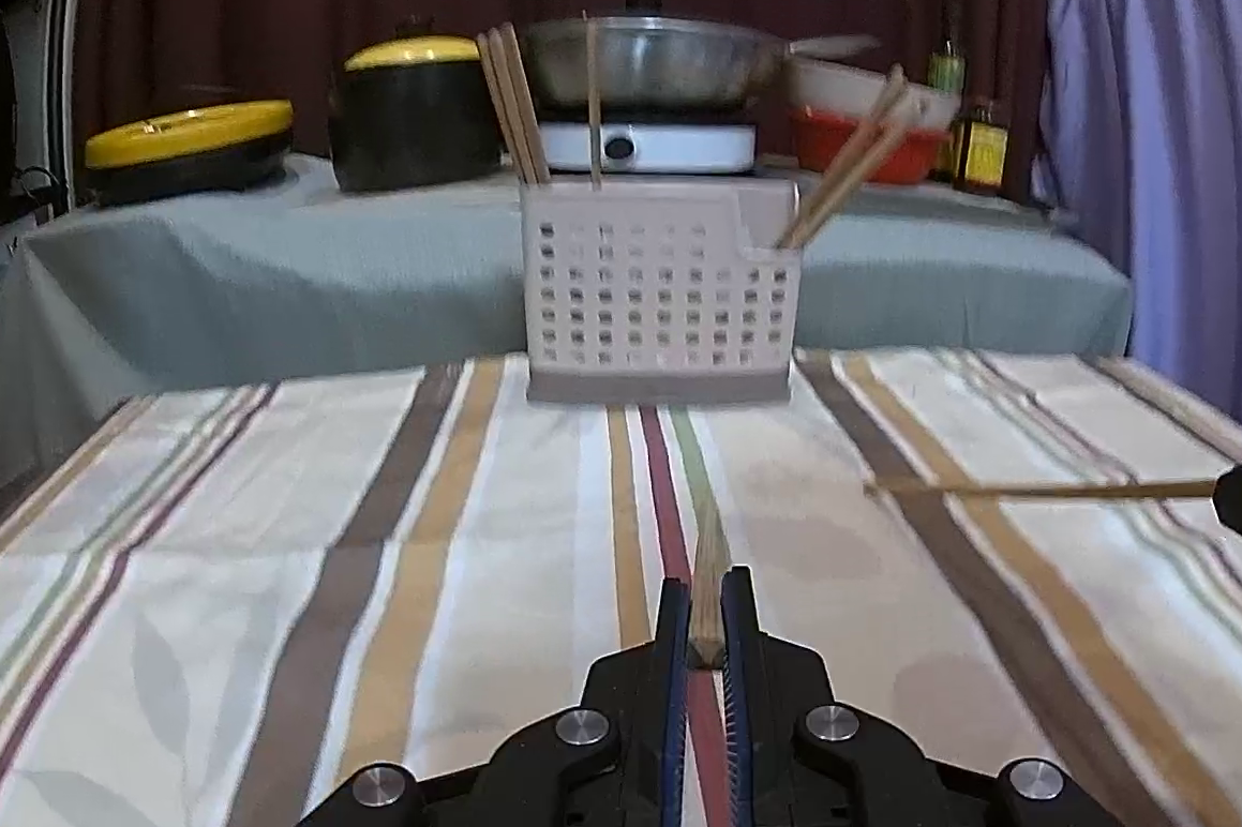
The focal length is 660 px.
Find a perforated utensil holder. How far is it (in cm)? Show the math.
Pixel: (655, 286)
Edges: (524, 290), (797, 290)
Size in pixels = 797 - 524 = 273 px
True size ≈ 18.0 cm
Depth = focal length × true size / size in pixels = 660 × 18.0 / 273 = 43.5 cm
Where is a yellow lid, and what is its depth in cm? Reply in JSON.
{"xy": [191, 132], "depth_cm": 49.6}
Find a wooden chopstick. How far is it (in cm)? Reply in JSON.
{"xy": [923, 490], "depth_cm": 36.3}
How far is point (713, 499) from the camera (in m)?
0.346
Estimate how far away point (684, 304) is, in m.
0.419
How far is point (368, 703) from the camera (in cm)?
20.5
